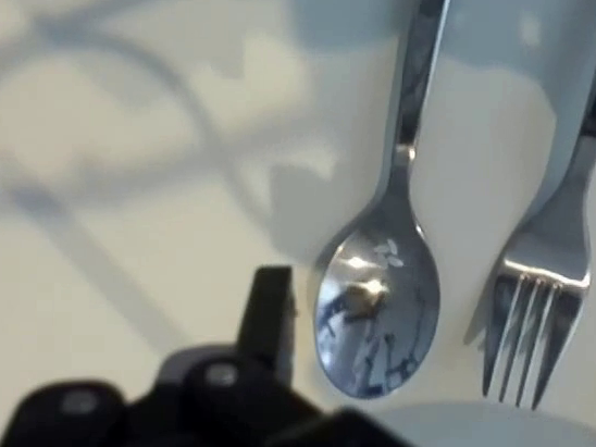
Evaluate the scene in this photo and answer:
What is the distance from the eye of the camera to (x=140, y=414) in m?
0.116

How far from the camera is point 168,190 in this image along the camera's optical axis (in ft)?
0.896

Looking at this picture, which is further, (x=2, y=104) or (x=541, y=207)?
(x=2, y=104)

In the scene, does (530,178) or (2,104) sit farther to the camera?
(2,104)

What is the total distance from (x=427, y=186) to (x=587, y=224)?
0.163 ft

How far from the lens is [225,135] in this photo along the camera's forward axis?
0.260 metres

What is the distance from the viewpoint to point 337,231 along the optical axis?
0.260 metres

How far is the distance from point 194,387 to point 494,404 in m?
0.174

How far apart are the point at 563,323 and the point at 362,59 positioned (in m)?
0.103

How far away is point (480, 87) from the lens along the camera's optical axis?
232mm

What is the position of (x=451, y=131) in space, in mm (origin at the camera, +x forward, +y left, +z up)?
(238, -47, 28)

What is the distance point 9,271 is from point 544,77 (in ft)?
0.664

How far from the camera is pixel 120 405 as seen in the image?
11.0 centimetres

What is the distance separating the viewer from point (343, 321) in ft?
0.869

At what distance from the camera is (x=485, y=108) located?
0.233 metres

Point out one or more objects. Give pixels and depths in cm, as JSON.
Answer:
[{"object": "spoon", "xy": [417, 84], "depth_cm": 23.5}]

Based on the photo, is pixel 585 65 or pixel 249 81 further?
pixel 249 81

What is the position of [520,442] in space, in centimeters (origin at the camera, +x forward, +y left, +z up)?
(26.6, -7.5, -7.4)
